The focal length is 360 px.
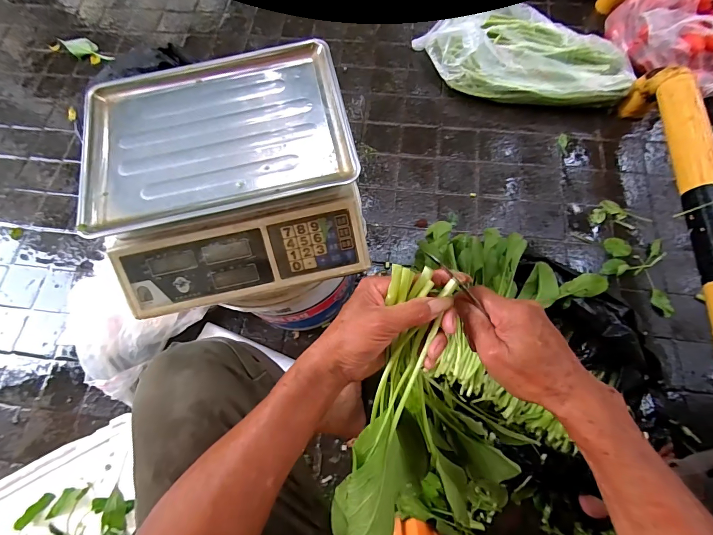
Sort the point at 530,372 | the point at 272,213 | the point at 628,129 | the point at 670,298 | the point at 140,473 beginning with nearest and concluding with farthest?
the point at 530,372
the point at 140,473
the point at 272,213
the point at 670,298
the point at 628,129

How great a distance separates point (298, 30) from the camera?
3.876ft

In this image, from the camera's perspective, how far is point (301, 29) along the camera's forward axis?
1.183 m

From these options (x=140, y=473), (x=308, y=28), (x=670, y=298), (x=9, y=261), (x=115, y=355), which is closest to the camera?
(x=140, y=473)

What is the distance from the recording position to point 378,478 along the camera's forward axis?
290 mm

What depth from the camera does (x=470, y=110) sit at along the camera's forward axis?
1.056 m

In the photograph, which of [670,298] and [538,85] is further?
[538,85]

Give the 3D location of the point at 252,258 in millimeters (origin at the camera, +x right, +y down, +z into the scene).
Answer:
(-134, -12, 466)

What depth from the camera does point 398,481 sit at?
32.5 cm

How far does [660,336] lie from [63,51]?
1.904m

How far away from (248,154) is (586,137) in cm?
99.1

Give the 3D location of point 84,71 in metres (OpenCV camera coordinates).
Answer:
(-0.896, -0.647, 1.186)

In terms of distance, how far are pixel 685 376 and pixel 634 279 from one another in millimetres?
230

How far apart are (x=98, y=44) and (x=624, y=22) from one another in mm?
1692

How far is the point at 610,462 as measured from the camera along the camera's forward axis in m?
0.259

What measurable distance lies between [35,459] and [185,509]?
2.489 ft

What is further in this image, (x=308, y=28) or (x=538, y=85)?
(x=308, y=28)

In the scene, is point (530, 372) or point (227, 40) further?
point (227, 40)

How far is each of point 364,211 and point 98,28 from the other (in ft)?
4.021

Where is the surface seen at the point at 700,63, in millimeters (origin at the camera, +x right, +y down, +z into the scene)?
(949, -562, 994)

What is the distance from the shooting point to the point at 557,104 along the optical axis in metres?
1.000

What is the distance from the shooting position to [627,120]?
3.383ft

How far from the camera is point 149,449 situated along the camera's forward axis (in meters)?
0.314
